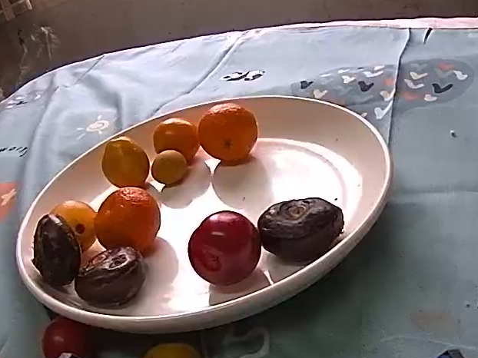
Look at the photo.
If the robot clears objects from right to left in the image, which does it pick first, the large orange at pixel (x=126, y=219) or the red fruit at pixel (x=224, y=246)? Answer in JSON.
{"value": "the red fruit"}

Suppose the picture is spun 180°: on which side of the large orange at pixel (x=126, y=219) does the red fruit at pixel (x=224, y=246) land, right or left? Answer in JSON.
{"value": "left"}

